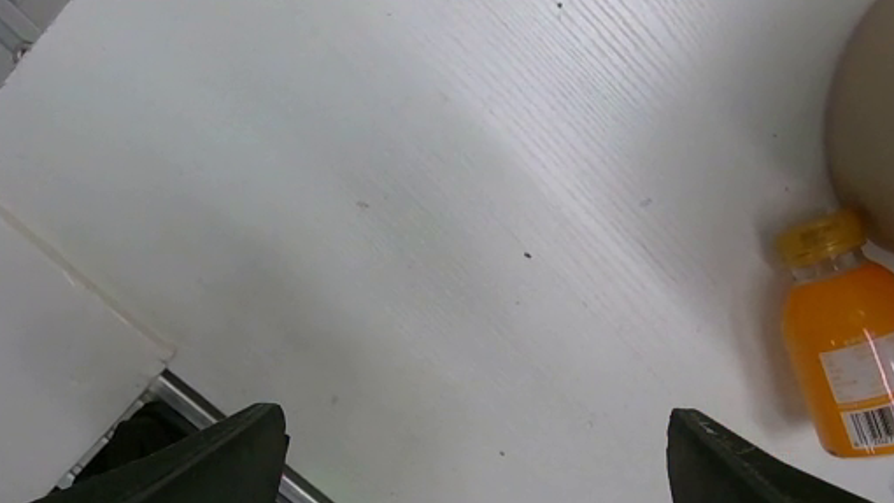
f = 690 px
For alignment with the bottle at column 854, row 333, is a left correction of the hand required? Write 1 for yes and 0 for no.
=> 0
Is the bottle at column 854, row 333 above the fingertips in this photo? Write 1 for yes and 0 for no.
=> 1.
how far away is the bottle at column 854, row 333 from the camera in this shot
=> Somewhere near 321 mm.
